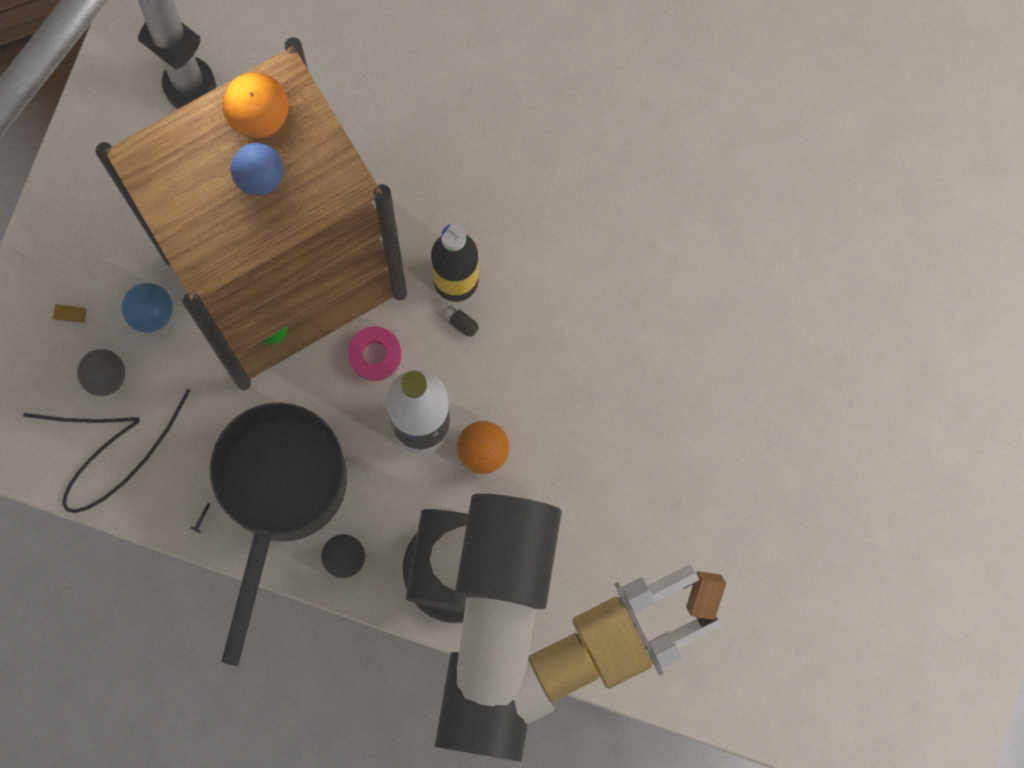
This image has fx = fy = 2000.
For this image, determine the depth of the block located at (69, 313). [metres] 2.64
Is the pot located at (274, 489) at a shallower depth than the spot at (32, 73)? no
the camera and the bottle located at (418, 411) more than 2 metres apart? yes
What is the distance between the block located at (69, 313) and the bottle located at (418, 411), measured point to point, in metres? 0.54
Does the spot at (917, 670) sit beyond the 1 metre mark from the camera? yes
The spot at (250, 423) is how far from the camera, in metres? 2.60
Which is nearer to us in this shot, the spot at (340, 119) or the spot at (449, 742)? spot at (449, 742)
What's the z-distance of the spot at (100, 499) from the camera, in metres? 2.60
